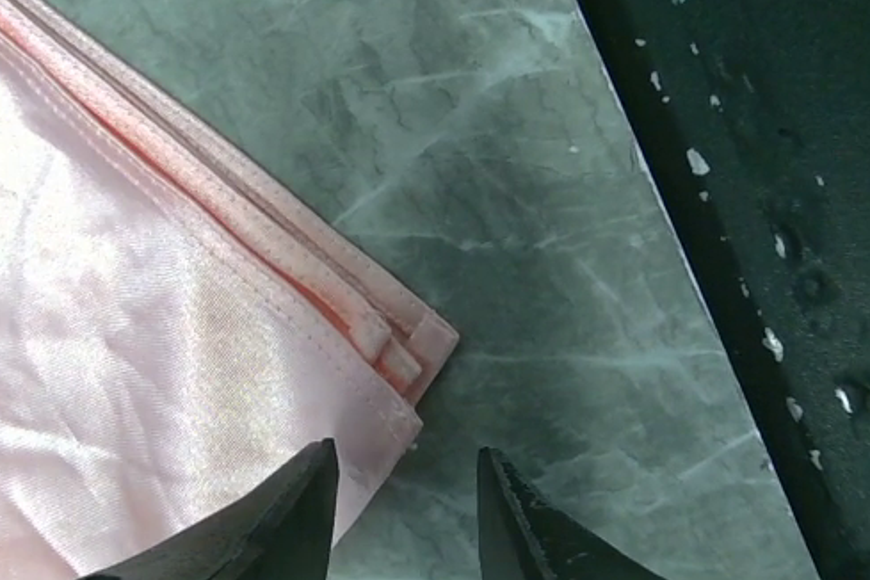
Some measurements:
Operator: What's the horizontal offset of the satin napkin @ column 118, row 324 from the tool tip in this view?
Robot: 74 millimeters to the left
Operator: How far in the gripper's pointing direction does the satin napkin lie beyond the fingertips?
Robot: 40 millimeters
